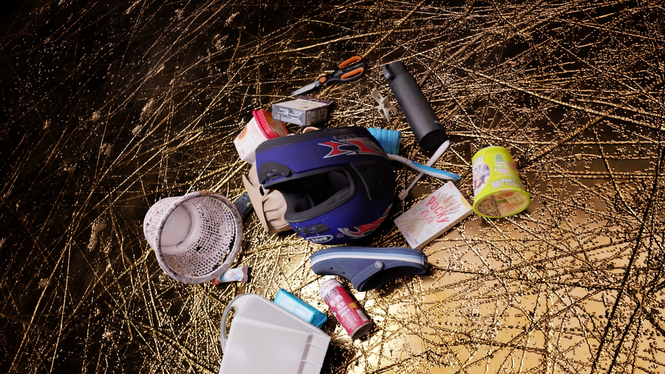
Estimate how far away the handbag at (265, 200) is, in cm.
118.3
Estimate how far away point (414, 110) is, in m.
1.123
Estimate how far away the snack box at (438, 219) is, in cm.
105.1
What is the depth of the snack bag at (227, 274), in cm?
120.4
